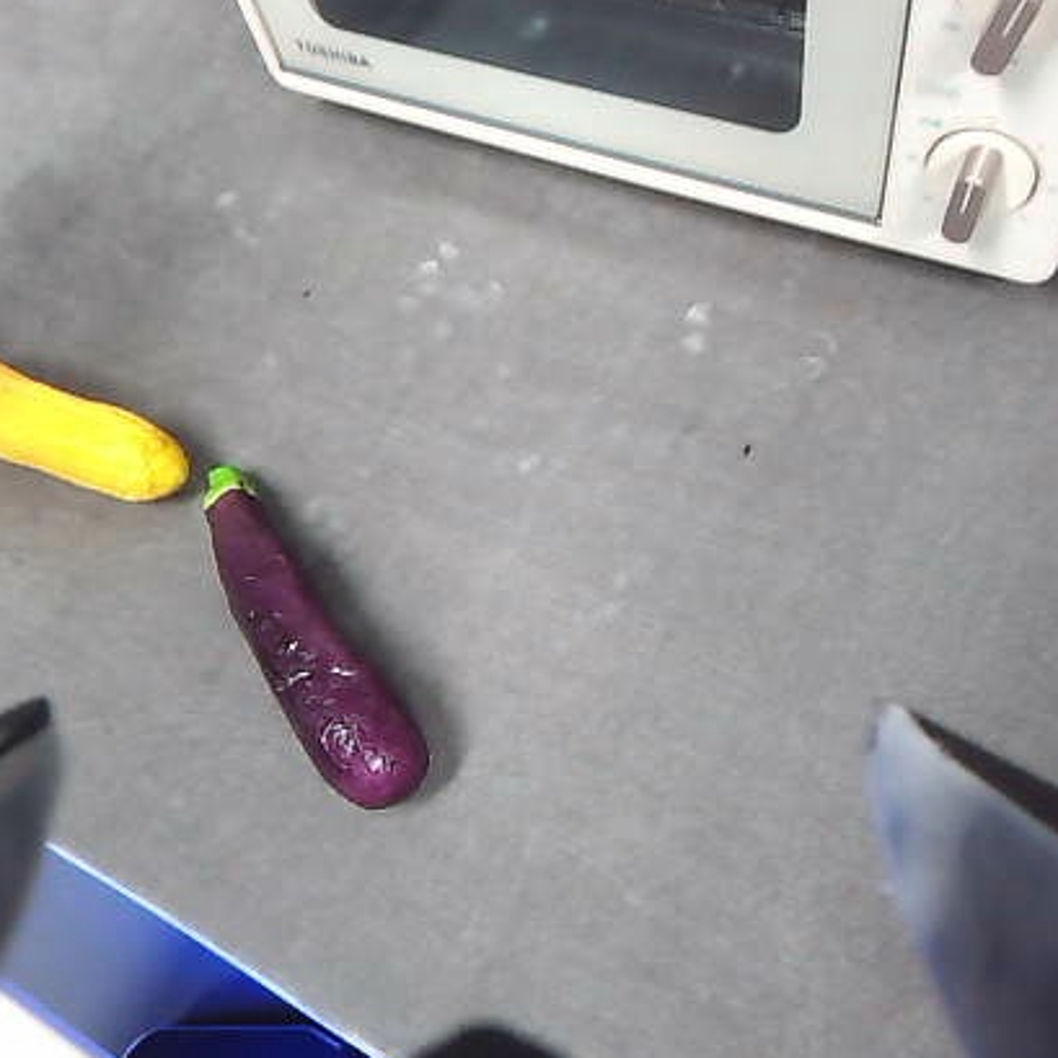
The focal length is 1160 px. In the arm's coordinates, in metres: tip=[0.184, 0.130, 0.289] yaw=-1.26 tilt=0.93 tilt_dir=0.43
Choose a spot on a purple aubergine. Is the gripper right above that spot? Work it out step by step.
Purple aubergine: pixel (363, 741)
Going straight down, the gripper lands at: (599, 1041)
Offset right in the image ≈ -0.073 m
Offset up in the image ≈ 0.089 m
Image right, in the arm's axes = (cos(yaw), sin(yaw)) = (cos(-1.26), sin(-1.26)) = (0.306, -0.952)
Image up, in the arm's axes = (-sin(yaw), cos(yaw)) = (0.952, 0.306)
Move = offset right × image right + offset up × image up = -0.073 × (0.306, -0.952) + 0.089 × (0.952, 0.306) = (0.062, 0.097) m
New position = tip + move = (0.184, 0.130) + (0.062, 0.097) = (0.246, 0.227) m
Length of the move = √(0.062² + 0.097²) = 0.115 m
Lined up (within 0.02 m)? 0.115 ≥ 0.02, so no
